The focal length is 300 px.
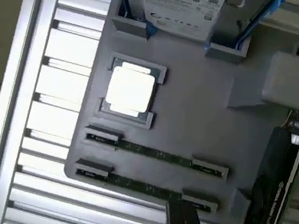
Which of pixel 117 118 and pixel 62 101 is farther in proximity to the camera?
pixel 62 101

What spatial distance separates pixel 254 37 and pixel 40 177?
269 mm

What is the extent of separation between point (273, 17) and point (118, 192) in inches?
9.62

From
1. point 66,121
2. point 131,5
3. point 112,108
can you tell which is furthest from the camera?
point 66,121

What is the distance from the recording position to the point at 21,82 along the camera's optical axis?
13.00 inches

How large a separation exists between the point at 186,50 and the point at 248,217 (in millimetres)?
173

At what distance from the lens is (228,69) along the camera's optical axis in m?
0.31

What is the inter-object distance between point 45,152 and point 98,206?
81mm

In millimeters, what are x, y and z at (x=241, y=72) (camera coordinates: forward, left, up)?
(306, -93, 39)

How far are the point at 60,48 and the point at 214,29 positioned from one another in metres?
0.16

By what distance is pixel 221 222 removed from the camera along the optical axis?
30.8cm

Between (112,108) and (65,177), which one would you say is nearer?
(112,108)

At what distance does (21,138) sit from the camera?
1.066 feet

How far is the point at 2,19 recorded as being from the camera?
3.996 feet

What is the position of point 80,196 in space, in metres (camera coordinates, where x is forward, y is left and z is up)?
(0.322, 0.074, -0.091)

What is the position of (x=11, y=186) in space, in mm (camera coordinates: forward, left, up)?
(328, 150, -82)

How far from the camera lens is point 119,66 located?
303 millimetres

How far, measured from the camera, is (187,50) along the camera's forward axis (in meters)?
0.31

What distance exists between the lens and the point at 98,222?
32.1cm

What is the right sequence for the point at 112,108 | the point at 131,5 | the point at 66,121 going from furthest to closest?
the point at 66,121 → the point at 112,108 → the point at 131,5

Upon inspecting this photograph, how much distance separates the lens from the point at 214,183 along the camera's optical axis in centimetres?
30.6

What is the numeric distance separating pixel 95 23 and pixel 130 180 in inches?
6.61

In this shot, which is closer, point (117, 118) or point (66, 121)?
point (117, 118)
